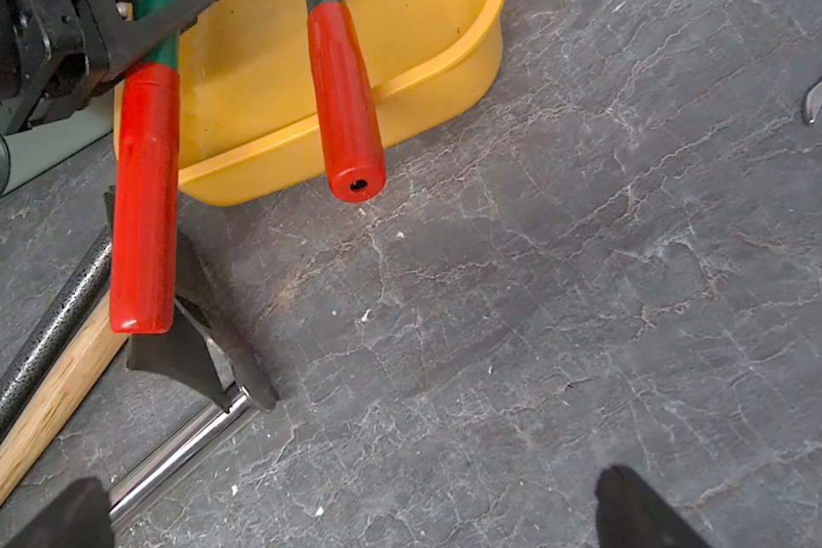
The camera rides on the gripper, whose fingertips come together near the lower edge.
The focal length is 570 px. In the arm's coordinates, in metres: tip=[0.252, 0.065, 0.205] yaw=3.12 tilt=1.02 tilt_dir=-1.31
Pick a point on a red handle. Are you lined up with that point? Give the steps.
Red handle: at (148, 134)
Going straight down, the gripper lands at: (532, 528)
Offset right in the image ≈ -0.118 m
Offset up in the image ≈ 0.136 m
Image right, in the arm's axes = (cos(yaw), sin(yaw)) = (cos(3.12), sin(3.12)) = (-1.000, 0.022)
Image up, in the arm's axes = (-sin(yaw), cos(yaw)) = (-0.022, -1.000)
Move = offset right × image right + offset up × image up = -0.118 × (-1.000, 0.022) + 0.136 × (-0.022, -1.000) = (0.115, -0.139) m
Target = tip + move = (0.252, 0.065) + (0.115, -0.139) = (0.367, -0.074) m
Distance to move = √(0.115² + (-0.139)²) = 0.180 m
Lined up (within 0.02 m)? 0.180 ≥ 0.02, so no
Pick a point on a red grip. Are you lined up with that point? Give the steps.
Red grip: at (353, 147)
Going straight down, the gripper lands at: (532, 528)
Offset right in the image ≈ -0.039 m
Offset up in the image ≈ 0.131 m
Image right, in the arm's axes = (cos(yaw), sin(yaw)) = (cos(3.12), sin(3.12)) = (-1.000, 0.022)
Image up, in the arm's axes = (-sin(yaw), cos(yaw)) = (-0.022, -1.000)
Move = offset right × image right + offset up × image up = -0.039 × (-1.000, 0.022) + 0.131 × (-0.022, -1.000) = (0.036, -0.132) m
Target = tip + move = (0.252, 0.065) + (0.036, -0.132) = (0.288, -0.067) m
Distance to move = √(0.036² + (-0.132)²) = 0.137 m
Lined up (within 0.02 m)? 0.137 ≥ 0.02, so no
